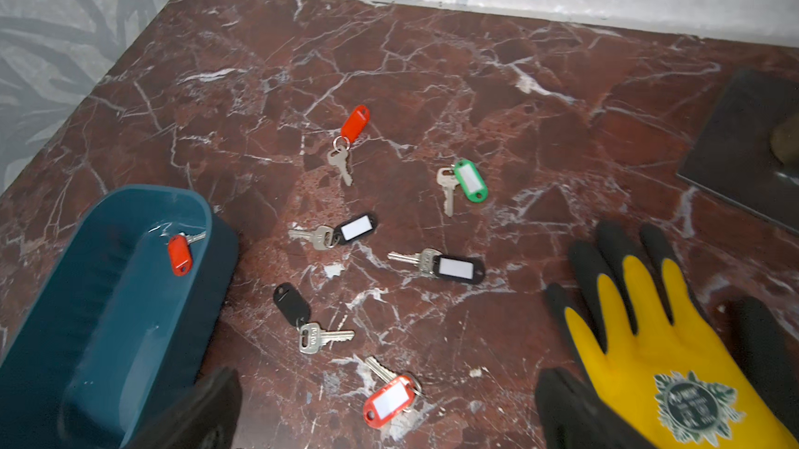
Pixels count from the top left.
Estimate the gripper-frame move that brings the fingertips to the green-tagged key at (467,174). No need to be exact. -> Right by 8 cm, down by 4 cm and forward by 25 cm.
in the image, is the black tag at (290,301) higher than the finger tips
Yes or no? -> Yes.
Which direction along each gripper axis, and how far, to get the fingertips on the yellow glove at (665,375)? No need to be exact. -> Right by 19 cm, down by 11 cm and forward by 8 cm.
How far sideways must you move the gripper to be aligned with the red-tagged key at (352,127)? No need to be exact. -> Left by 4 cm.
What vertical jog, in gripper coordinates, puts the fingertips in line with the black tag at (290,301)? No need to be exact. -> Down by 14 cm.
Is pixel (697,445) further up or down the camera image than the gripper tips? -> Down.
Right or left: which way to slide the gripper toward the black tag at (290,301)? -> Left.
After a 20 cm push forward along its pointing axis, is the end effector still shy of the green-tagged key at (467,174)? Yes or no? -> Yes.
